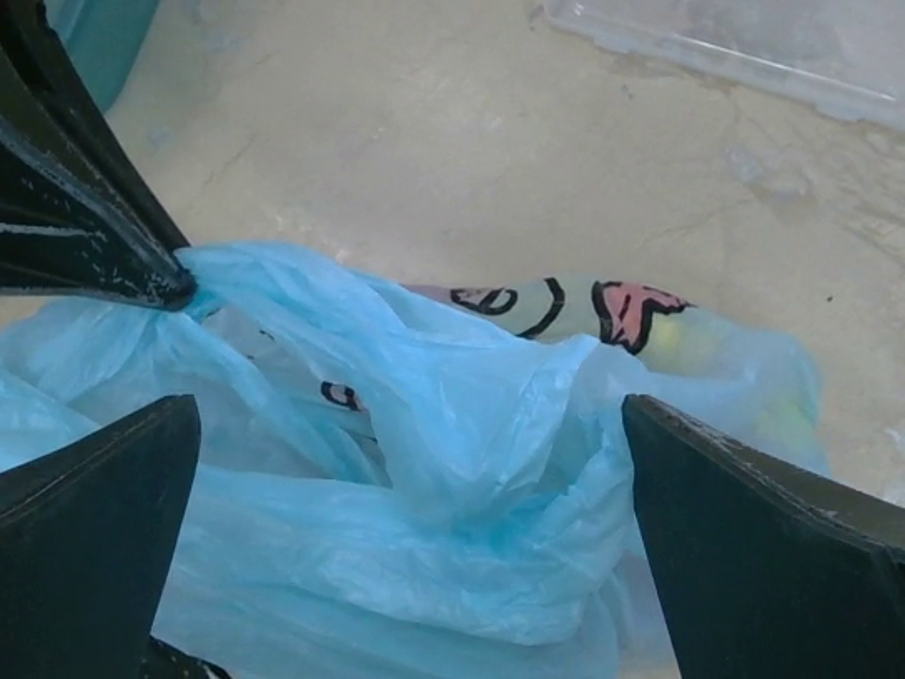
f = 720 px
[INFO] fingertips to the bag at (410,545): 3 cm
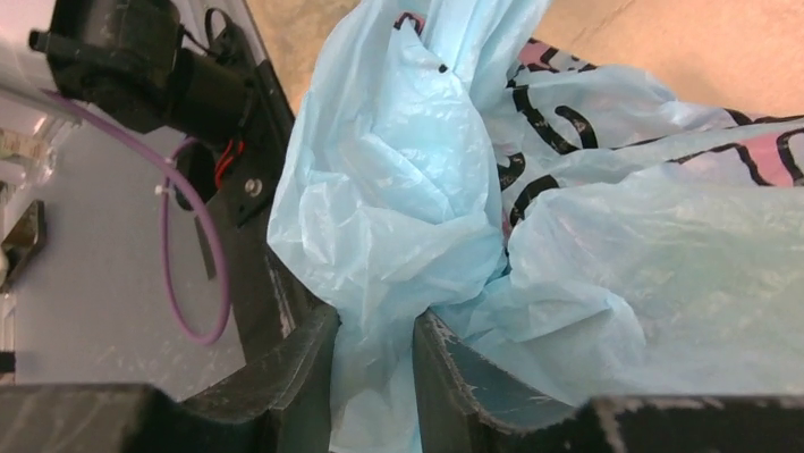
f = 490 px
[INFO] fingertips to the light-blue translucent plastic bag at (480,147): 6 cm
